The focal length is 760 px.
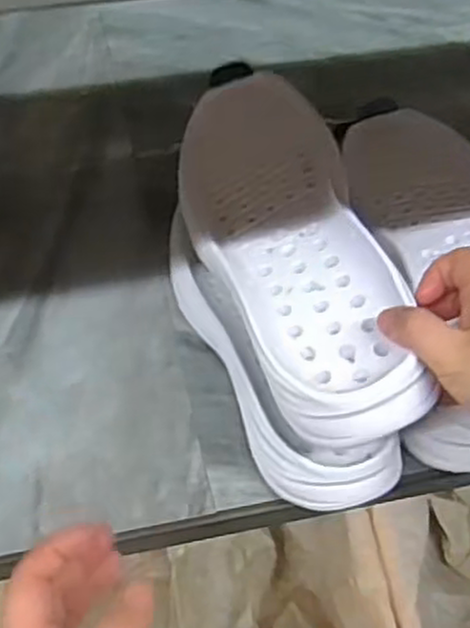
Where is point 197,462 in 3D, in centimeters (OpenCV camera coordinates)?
(-2.5, 10.0, 50.1)

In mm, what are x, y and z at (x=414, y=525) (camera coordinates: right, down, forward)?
(214, 255, 899)

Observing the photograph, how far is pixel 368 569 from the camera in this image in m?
0.875

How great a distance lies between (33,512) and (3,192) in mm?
284

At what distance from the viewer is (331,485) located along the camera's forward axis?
46.0cm

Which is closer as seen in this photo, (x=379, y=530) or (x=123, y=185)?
(x=123, y=185)

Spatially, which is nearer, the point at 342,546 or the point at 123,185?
the point at 123,185

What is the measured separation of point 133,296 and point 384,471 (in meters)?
0.230

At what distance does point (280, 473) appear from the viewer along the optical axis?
0.472m

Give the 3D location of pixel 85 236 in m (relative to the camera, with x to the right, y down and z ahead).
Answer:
(-0.119, -0.060, 0.614)

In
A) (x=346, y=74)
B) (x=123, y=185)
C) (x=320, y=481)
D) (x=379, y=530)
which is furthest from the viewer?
(x=379, y=530)

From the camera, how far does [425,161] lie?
600 mm

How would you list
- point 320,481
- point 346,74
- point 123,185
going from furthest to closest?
point 346,74 > point 123,185 > point 320,481

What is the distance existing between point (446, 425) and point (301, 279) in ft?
0.417

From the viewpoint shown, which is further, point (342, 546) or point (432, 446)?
point (342, 546)

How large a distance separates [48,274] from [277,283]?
0.209 metres

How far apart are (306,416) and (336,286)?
84mm

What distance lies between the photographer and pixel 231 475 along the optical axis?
0.495 metres

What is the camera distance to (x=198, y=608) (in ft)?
3.592

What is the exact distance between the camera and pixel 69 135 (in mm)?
685

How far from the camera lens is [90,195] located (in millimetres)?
642

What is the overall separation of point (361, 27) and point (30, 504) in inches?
22.42

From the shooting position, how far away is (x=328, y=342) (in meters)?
0.432
